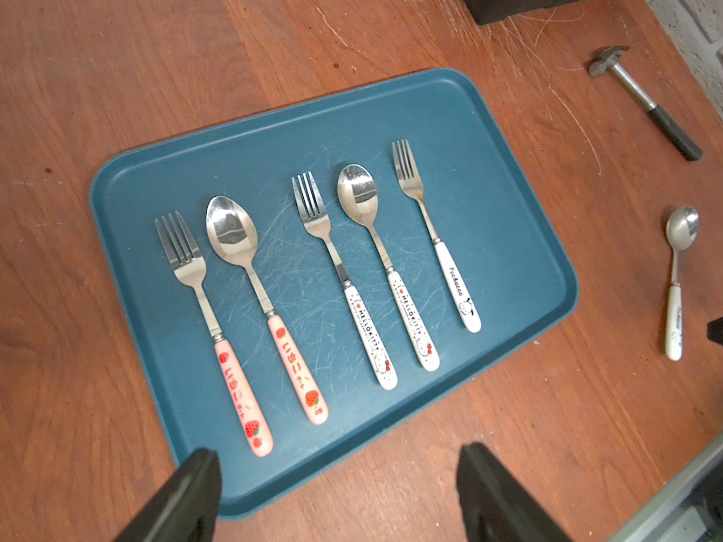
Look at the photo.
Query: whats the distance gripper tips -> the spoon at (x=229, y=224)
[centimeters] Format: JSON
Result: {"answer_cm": 21.6}
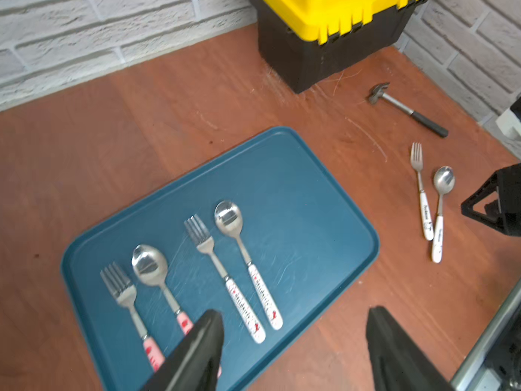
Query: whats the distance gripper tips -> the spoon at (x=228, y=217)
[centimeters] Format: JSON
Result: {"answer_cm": 28.6}
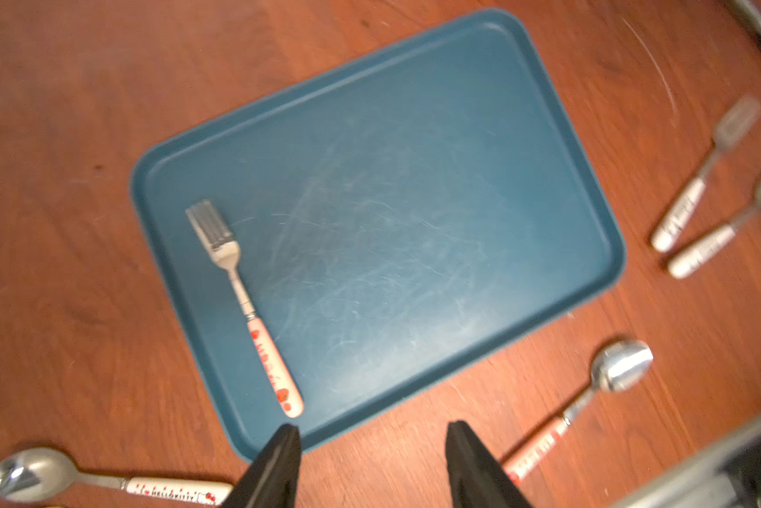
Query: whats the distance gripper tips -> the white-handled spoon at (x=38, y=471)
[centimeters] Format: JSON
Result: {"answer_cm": 30.8}
